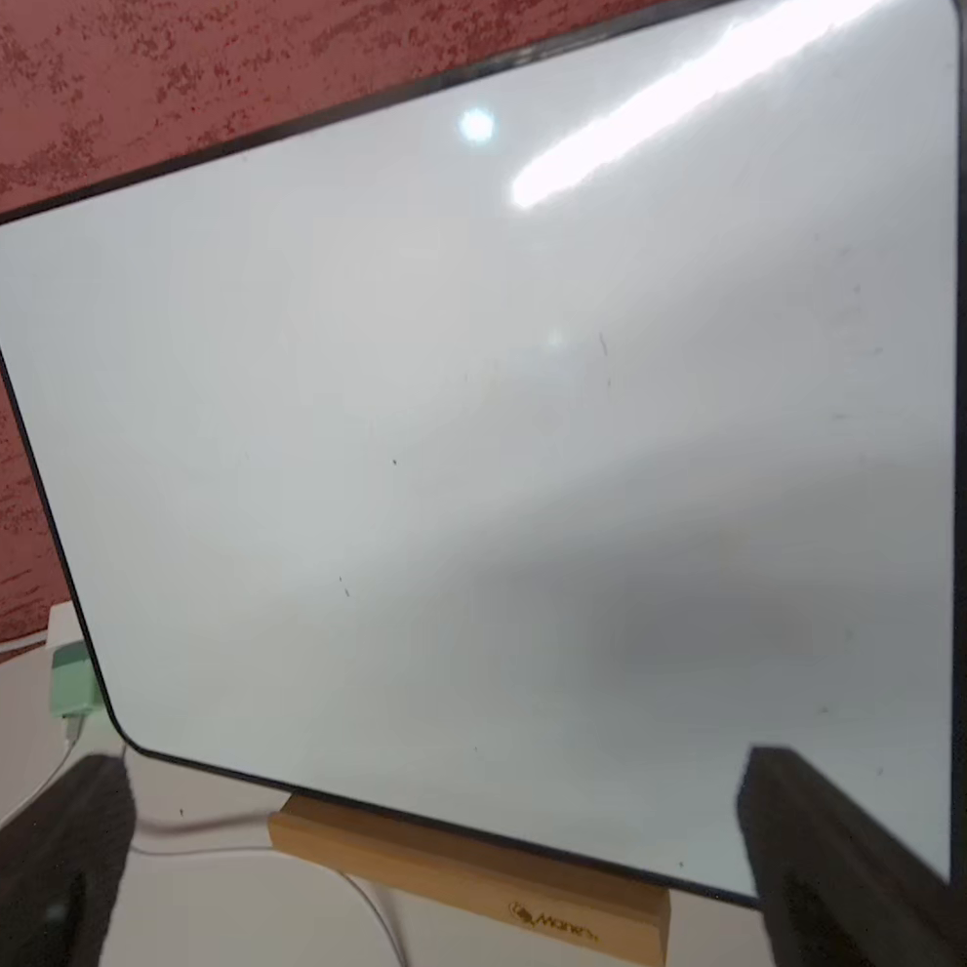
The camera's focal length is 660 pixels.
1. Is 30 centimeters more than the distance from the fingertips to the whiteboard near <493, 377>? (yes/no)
yes
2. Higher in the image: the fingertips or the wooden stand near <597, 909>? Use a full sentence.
The fingertips are higher in the image.
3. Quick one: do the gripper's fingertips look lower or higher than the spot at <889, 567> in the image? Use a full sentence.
In the image, the gripper's fingertips appear lower than the spot at <889, 567>.
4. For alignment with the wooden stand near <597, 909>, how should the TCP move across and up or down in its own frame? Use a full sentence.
To line the gripper up with the wooden stand near <597, 909> in its own frame, it should move 6.7 centimeters to the right and 19.2 centimeters down.
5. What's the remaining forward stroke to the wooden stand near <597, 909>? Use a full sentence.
In the gripper's forward direction, the gap from the tips to the wooden stand near <597, 909> measures 9.0 centimeters.
